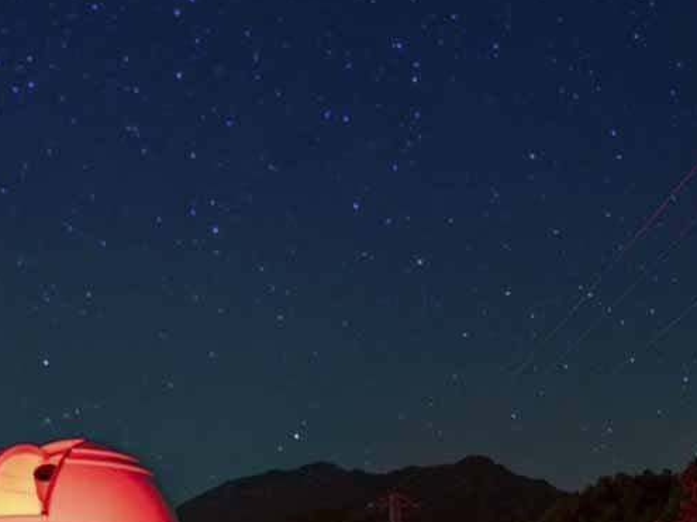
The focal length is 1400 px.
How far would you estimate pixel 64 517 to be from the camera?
660 inches

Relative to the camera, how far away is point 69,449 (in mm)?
17518

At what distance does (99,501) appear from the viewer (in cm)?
1702

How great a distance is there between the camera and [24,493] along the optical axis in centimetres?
1742

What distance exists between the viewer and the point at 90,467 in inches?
683

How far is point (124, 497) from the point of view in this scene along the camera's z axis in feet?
56.8

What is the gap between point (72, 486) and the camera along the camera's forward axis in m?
17.0
